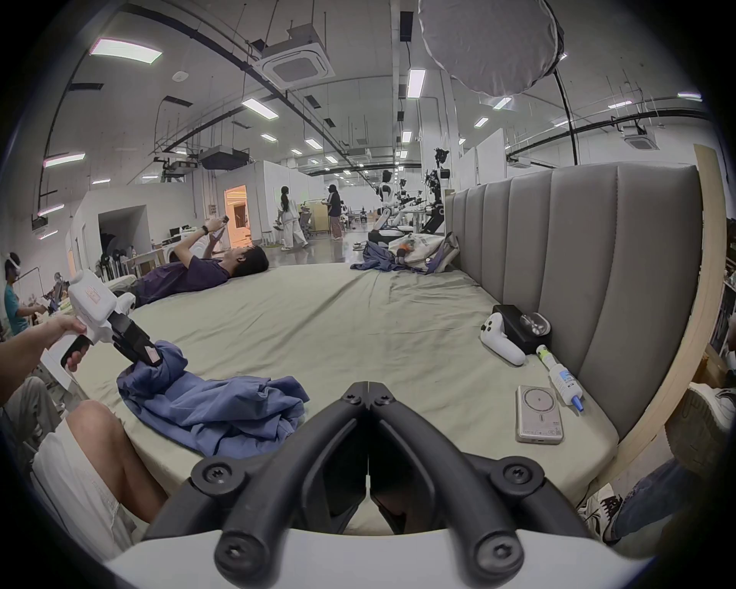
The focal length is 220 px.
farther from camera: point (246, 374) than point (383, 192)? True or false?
False
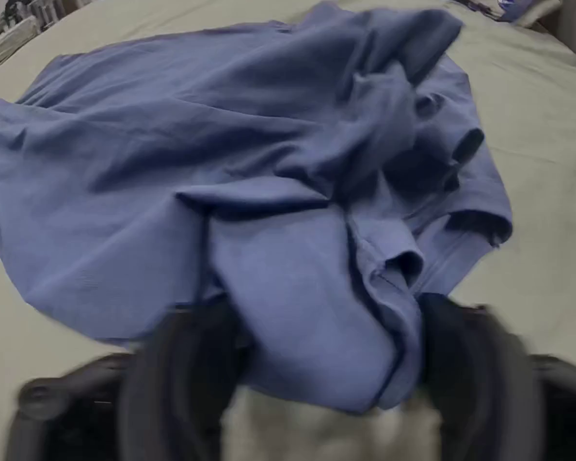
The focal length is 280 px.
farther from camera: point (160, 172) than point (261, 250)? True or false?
True
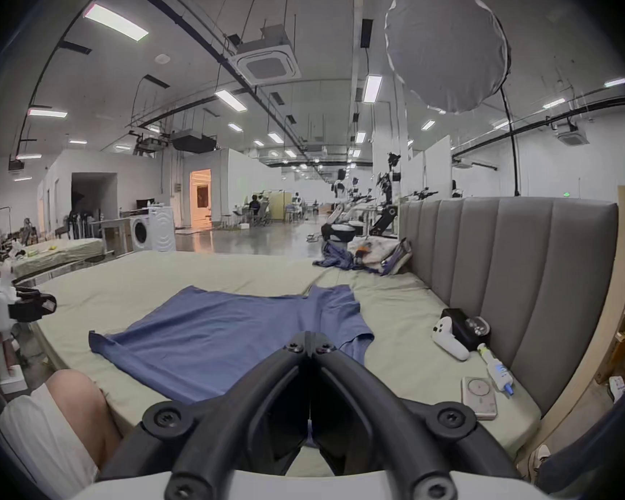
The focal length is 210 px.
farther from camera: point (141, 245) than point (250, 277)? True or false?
True
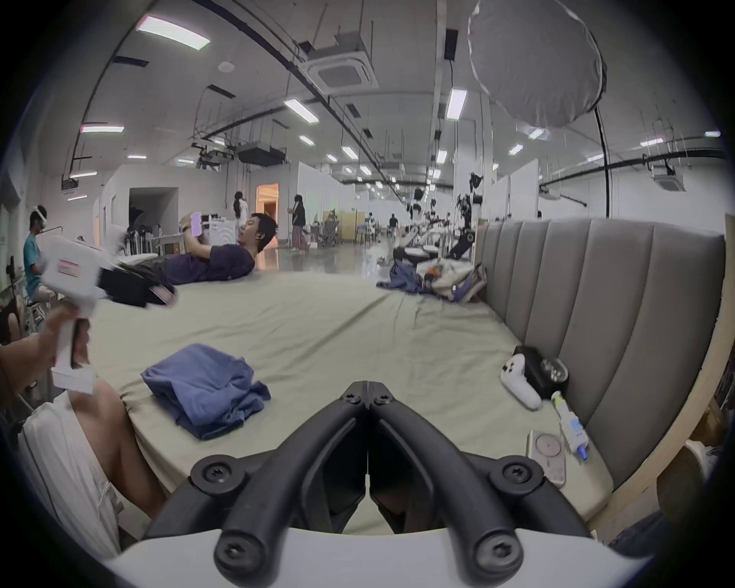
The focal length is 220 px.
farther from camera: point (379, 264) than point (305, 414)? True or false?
True
